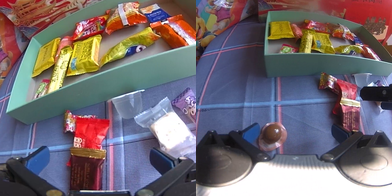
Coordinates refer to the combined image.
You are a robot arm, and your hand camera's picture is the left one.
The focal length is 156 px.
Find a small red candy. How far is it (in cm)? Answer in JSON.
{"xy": [70, 122], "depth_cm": 22.2}
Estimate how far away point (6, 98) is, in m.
0.386
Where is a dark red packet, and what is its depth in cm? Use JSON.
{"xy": [87, 170], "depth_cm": 18.0}
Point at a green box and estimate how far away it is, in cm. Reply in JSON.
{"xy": [55, 100], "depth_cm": 22.2}
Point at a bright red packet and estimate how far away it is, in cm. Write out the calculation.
Pixel: (90, 132)
Edges: (88, 148), (91, 117)
Span in pixels = sqrt((91 - 88)^2 + (148 - 117)^2) = 31 px
True span ≈ 4.1 cm
Depth = focal length * true span / span in pixels = 156 * 4.1 / 31 = 20.6 cm
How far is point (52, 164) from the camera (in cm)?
22.3
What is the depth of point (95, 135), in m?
0.192
